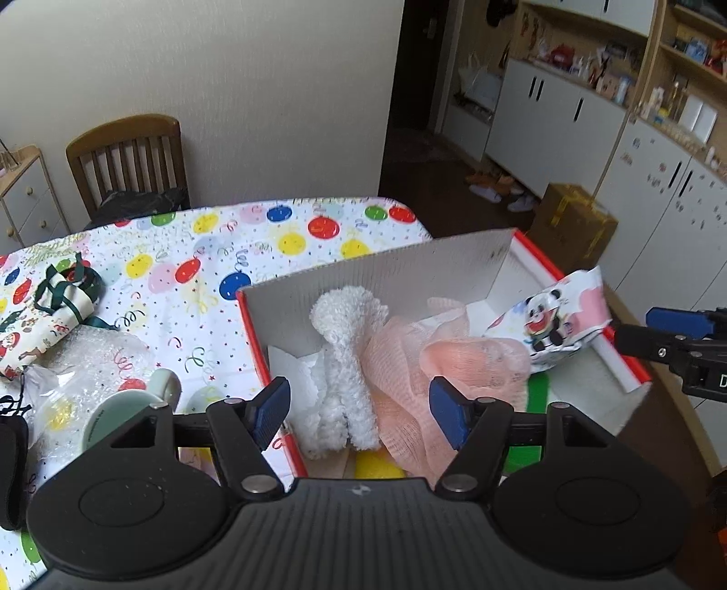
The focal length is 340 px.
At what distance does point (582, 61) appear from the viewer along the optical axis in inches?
57.57

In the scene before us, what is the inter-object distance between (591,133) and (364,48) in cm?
134.9

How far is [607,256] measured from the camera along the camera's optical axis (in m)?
1.503

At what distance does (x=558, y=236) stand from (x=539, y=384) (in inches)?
62.13

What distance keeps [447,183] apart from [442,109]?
0.979m

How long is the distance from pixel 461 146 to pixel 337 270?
2.773 m

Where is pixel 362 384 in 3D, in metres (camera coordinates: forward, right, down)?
(0.209, 0.001, 0.051)

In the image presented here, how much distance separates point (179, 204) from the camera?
95.5 centimetres

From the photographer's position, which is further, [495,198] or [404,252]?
[495,198]

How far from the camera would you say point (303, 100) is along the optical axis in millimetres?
1002

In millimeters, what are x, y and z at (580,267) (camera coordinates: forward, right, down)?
(1544, 1177, -185)

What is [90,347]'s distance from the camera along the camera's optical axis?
0.293 metres

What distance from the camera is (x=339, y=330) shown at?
0.221 m

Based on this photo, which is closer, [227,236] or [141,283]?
[141,283]

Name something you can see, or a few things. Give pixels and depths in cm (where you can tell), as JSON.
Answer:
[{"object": "balloon-print tablecloth", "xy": [205, 282], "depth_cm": 38.6}, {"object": "wooden chair", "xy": [127, 159], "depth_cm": 89.4}, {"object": "pale green mug", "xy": [132, 409]}, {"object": "pink mesh sponge", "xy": [409, 377]}, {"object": "white cardboard box", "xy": [386, 272], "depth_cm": 29.8}, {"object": "white fluffy towel", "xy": [346, 363], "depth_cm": 20.8}]

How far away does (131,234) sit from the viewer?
1.430 feet

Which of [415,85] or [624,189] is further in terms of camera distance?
[415,85]

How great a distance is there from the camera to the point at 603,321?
21.4 centimetres
